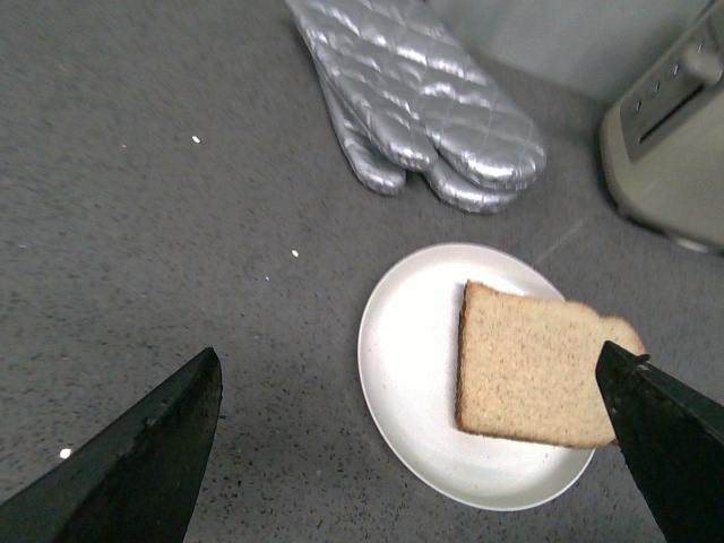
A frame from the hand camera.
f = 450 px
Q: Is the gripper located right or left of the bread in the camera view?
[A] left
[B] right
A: [A] left
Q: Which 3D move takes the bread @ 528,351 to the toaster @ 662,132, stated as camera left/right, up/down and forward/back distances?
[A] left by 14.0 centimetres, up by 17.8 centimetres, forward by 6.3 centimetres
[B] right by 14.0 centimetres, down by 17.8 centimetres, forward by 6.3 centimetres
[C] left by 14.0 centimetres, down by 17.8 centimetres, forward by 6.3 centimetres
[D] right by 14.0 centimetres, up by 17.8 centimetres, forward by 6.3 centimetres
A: [D] right by 14.0 centimetres, up by 17.8 centimetres, forward by 6.3 centimetres
